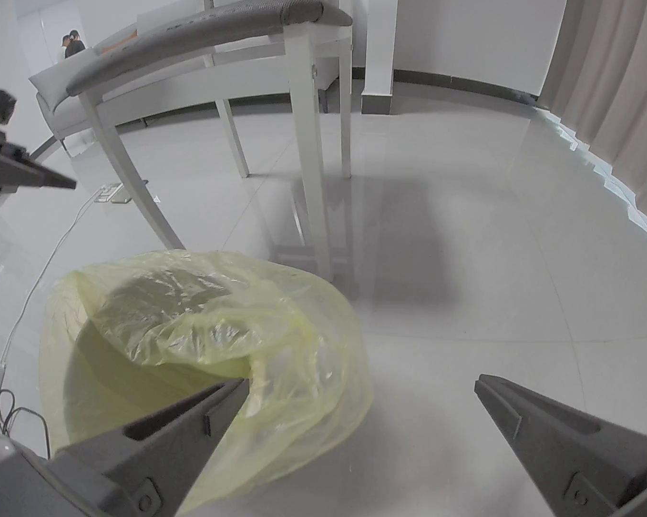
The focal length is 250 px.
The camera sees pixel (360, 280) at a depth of 49.3cm.
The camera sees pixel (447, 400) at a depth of 32.8cm.
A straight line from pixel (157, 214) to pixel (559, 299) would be 86.8cm long.
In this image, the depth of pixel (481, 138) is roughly 87.6cm.
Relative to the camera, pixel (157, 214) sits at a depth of 44.6cm.
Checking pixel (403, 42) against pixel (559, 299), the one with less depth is pixel (559, 299).
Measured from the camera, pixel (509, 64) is 110.3cm away.
